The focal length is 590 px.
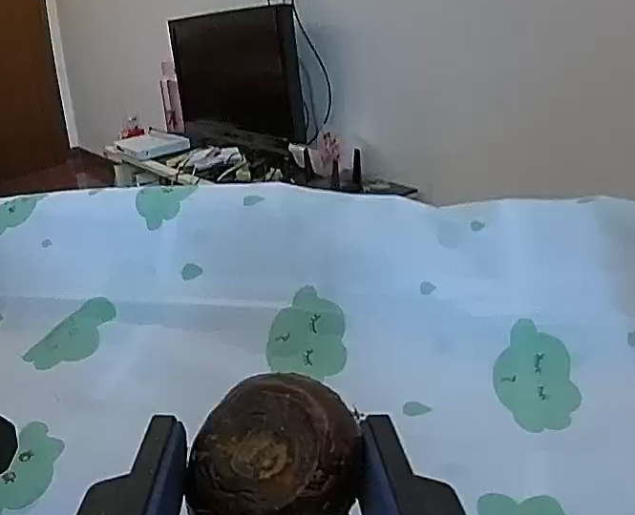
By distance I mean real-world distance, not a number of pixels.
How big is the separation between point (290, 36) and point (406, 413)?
1.585 m

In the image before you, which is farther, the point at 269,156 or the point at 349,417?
the point at 269,156

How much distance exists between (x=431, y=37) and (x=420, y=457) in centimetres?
137.7

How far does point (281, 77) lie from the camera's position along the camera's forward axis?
1741 mm

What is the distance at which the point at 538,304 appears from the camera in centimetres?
29.1

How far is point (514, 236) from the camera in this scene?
31.1 cm

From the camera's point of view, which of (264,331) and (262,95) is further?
(262,95)

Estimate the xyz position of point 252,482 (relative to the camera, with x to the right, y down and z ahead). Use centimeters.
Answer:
(-1.2, 4.1, 10.2)

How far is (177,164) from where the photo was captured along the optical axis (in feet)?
6.642

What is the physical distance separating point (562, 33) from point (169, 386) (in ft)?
3.872

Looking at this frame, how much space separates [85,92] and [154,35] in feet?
4.368

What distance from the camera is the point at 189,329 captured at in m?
0.328

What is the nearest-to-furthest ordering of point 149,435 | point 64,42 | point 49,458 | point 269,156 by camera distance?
point 149,435 → point 49,458 → point 269,156 → point 64,42

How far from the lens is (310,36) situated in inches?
69.87

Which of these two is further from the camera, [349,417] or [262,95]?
[262,95]

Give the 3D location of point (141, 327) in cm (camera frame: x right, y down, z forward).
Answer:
(-10.4, 4.1, 33.5)

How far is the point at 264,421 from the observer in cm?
11.0

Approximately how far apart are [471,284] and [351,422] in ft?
0.681

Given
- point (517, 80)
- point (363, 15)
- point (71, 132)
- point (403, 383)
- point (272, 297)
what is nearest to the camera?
point (403, 383)

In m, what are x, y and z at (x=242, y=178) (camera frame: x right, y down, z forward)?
(-0.225, -0.238, 1.749)

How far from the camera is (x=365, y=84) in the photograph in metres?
1.658

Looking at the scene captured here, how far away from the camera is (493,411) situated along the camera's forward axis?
256 millimetres

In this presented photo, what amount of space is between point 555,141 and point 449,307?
108.8cm
